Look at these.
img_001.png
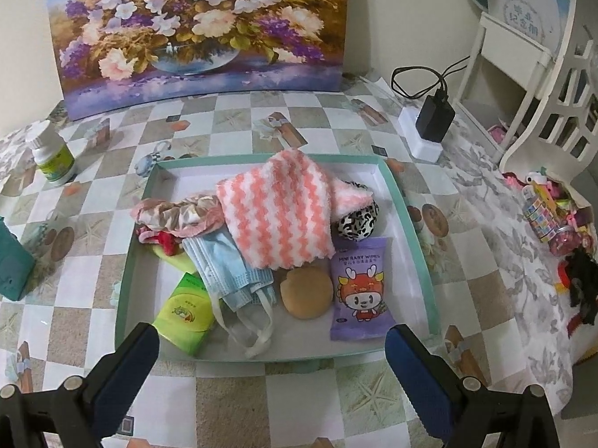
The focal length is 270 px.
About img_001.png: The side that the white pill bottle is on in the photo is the left.
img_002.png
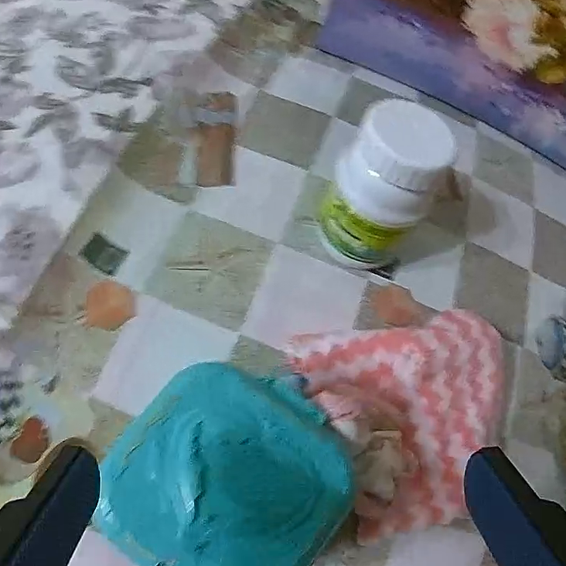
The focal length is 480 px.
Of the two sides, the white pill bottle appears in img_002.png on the right.
